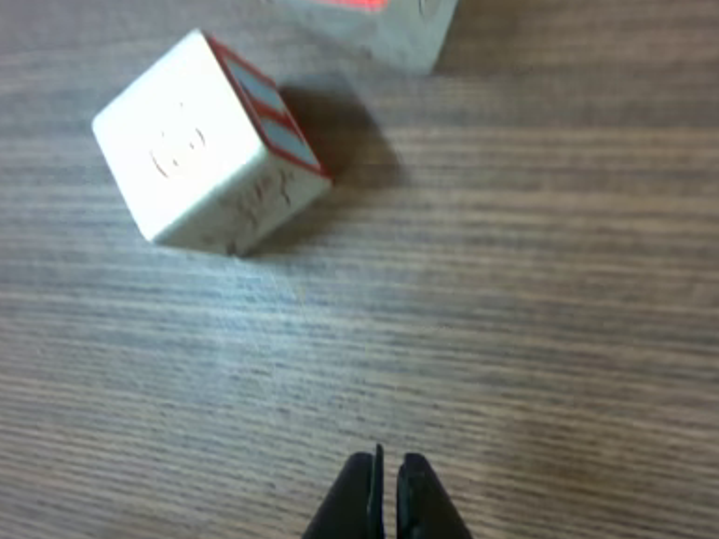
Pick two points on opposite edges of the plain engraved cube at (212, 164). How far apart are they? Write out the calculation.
Actual size ≈ 4.0 cm
Edge pixels: (143, 74), (266, 234)
Apparent size = √((266 - 143)² + (234 - 74)²) = 202 px
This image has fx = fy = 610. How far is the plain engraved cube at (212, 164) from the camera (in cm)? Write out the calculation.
Depth = focal length · actual size / apparent size = 610 · 4.0 / 202 = 12.1 cm
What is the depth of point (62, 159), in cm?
16.5
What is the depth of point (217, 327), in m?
0.143
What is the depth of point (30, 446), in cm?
15.9
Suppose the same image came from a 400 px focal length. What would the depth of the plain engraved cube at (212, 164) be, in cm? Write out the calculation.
Depth = focal length · actual size / apparent size = 400 · 4.0 / 202 = 7.9 cm
